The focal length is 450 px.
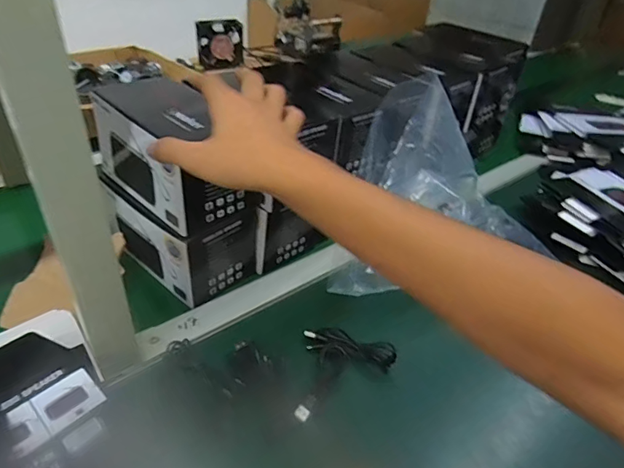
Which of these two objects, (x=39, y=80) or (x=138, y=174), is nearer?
(x=39, y=80)

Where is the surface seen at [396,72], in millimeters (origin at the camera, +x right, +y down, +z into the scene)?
(138, -265, 736)

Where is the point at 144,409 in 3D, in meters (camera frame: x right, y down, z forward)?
(-0.147, 0.154, 0.389)

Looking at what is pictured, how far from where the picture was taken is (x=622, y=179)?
2.471 ft

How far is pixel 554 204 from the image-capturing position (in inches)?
27.07

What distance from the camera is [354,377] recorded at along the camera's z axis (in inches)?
18.49

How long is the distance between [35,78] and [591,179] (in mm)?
804

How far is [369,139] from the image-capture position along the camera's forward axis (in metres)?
0.575

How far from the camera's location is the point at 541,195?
0.703 m

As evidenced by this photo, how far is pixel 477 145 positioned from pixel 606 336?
2.605 ft

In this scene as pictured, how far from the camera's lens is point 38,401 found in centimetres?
37.2

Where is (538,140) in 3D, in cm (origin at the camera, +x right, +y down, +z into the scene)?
(50.4, -20.9, 101.1)

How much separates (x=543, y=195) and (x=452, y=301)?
0.499 m

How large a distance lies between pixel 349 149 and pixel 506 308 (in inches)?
14.29

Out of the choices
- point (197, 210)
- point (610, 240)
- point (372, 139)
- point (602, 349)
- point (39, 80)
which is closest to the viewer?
point (602, 349)

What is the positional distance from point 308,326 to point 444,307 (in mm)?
230

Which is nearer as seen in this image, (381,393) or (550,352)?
(550,352)

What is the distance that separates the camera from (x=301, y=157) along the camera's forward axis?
0.319 m

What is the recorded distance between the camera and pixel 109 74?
42.43 inches

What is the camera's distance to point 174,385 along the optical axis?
16.62 inches

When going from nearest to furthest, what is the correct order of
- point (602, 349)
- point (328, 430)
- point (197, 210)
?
1. point (602, 349)
2. point (328, 430)
3. point (197, 210)

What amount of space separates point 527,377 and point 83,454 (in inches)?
12.99

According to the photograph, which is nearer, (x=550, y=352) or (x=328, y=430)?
(x=550, y=352)
